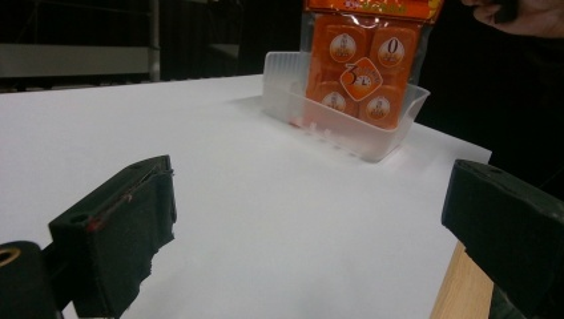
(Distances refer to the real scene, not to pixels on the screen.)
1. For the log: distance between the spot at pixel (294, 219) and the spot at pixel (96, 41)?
184.6 cm
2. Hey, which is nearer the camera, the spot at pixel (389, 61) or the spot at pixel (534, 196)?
The spot at pixel (534, 196)
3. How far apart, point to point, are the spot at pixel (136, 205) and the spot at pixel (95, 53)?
186.3 cm
